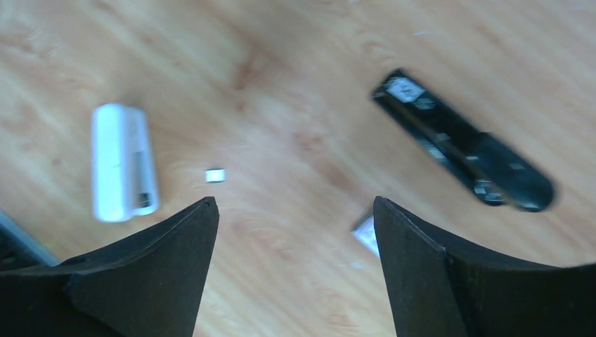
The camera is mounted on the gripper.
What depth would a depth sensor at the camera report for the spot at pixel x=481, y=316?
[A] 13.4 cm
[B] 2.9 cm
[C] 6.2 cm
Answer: C
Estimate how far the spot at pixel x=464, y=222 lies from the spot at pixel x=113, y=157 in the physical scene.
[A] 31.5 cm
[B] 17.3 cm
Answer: A
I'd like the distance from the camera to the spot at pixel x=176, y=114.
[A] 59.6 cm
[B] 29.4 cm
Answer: B
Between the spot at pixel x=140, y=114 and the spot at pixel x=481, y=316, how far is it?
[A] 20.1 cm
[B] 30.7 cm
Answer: B
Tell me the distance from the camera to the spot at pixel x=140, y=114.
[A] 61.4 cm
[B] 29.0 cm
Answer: B
